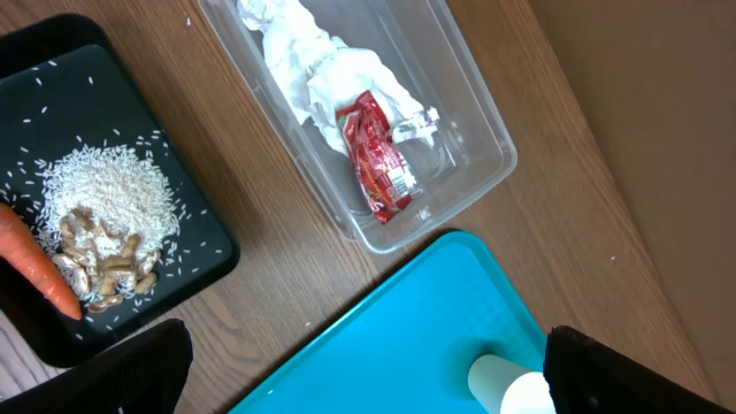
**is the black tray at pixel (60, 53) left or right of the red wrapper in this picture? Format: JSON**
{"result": "left"}

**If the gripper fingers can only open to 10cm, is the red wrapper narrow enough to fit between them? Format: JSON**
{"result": true}

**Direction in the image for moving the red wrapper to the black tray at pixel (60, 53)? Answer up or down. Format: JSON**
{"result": "up"}

